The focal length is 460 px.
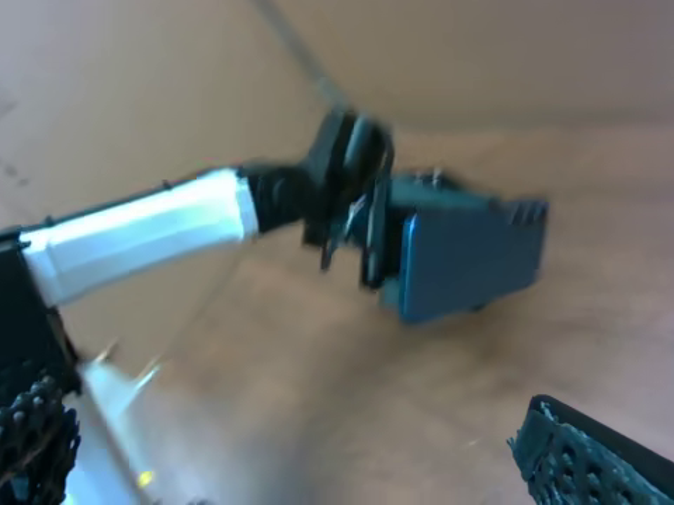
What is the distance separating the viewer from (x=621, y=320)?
45.8 cm

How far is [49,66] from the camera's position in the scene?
775mm

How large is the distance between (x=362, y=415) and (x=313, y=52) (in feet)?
2.406

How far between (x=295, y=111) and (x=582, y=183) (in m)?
0.667

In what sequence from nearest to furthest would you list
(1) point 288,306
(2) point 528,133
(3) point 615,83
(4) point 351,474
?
(4) point 351,474 < (3) point 615,83 < (2) point 528,133 < (1) point 288,306

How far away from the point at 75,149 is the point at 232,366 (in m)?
0.503

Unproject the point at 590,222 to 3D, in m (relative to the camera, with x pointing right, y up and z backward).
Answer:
(0.293, 0.035, -0.549)

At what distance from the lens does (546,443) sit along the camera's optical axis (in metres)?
0.091

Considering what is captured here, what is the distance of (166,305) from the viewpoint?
0.978 metres

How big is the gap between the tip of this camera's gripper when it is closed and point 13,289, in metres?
0.289

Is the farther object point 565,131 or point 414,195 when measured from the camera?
point 565,131

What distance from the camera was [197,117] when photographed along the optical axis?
937 mm

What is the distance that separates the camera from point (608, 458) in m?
0.074

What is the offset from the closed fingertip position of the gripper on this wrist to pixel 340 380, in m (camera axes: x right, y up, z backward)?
(0.011, -0.142, -0.535)

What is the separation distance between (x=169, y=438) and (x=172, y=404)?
2.97 inches

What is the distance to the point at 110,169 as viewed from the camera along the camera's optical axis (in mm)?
862

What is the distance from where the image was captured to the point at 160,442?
2.594 feet

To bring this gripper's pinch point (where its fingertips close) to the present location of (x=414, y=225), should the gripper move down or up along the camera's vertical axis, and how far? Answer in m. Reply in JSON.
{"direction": "up", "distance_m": 0.052}

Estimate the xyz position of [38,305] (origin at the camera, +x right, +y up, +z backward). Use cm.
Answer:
(-20.8, -3.7, -30.2)

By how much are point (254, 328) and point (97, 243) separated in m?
0.530

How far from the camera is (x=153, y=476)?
2.443 ft

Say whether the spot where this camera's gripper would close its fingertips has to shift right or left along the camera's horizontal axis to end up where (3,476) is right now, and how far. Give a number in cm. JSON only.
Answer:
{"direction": "left", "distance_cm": 4.5}

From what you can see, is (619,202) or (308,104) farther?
(308,104)

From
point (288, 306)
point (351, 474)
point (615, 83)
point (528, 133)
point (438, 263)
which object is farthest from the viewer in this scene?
point (288, 306)

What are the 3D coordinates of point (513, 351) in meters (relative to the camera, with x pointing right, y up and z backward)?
(0.189, -0.107, -0.504)

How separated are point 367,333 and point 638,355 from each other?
0.323 m

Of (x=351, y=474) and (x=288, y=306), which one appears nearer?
(x=351, y=474)
